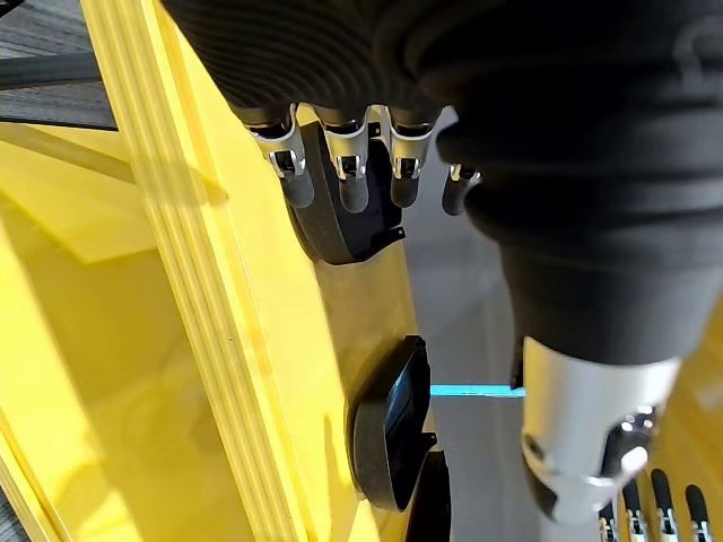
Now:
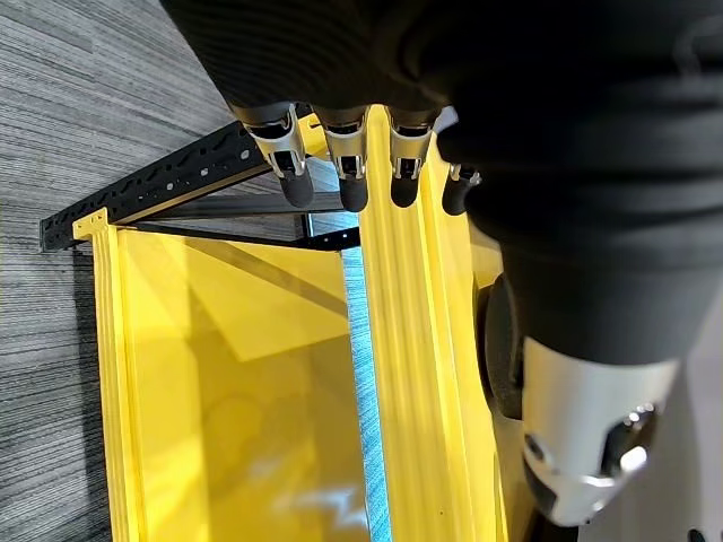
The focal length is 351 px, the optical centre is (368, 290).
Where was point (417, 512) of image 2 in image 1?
[213, 348]
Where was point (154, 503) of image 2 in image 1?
[13, 407]
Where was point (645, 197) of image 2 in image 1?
on the gripper
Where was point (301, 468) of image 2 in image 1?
[191, 360]
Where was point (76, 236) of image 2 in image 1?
out of view
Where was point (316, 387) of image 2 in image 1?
hidden
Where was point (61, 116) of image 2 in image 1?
out of view
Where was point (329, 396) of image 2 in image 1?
hidden
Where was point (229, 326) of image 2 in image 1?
[58, 225]
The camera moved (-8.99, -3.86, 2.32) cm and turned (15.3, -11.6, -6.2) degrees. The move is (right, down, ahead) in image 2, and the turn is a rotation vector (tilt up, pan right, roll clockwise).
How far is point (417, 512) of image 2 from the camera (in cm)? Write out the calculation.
Same point in image 1: (213, 348)
Lens distortion: small
Without the rotation = (213, 348) rotated by (-15.3, 11.6, 6.2) degrees = (274, 429)
Parallax in x = 274 - 417 = -143 px
Pixels from centre = 274 - 368 = -94 px
Depth = (focal length * move right - pixels from centre * move ahead) / parallax = (351 * (-8.99) - (-94) * 2.32) / (-143) = (-3155.49 - (-218.08)) / (-143) = -2937.41 / (-143) = 20.5 cm
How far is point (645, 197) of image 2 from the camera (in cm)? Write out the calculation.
Same point in image 1: it moves with the camera, so can't triangulate
Depth by eye ≈ 4.6 cm
